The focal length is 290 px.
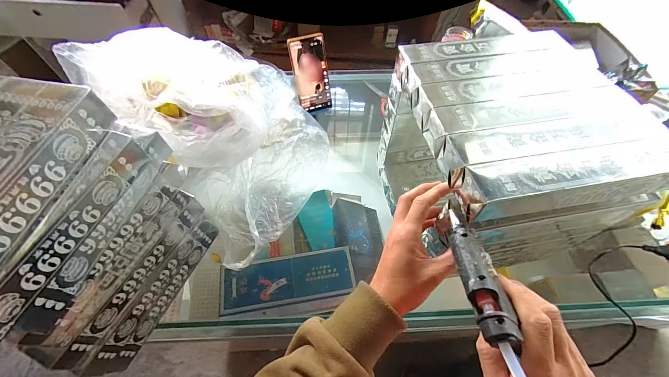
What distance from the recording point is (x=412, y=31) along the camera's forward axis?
1488 mm

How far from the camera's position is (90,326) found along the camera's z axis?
32.8 cm

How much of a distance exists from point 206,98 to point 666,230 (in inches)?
37.16

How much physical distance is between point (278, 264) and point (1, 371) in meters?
1.461

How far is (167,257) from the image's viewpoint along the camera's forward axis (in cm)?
40.7

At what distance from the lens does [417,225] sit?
0.976 ft

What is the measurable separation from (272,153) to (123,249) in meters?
0.314

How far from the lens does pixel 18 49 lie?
146.7 cm

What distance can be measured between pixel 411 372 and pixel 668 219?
2.855ft

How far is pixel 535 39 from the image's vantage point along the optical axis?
408mm

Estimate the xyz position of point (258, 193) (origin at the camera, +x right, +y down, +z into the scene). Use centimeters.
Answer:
(-14.7, 0.9, 55.5)

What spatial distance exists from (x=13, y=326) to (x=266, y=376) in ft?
0.721

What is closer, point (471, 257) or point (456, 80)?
point (471, 257)

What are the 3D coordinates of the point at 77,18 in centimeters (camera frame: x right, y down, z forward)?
(-111.9, -73.6, 124.2)

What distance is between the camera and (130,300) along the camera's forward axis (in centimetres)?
37.1

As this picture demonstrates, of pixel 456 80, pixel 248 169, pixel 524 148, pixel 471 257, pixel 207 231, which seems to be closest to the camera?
pixel 471 257

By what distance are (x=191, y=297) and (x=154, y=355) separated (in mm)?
823

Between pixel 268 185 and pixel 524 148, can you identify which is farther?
pixel 268 185

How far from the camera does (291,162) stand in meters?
0.590

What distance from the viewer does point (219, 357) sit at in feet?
3.839

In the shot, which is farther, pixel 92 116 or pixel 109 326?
pixel 109 326

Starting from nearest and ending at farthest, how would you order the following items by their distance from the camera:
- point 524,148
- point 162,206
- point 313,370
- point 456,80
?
1. point 313,370
2. point 524,148
3. point 456,80
4. point 162,206

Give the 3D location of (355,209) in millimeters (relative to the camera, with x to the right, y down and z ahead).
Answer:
(55, 56, 752)
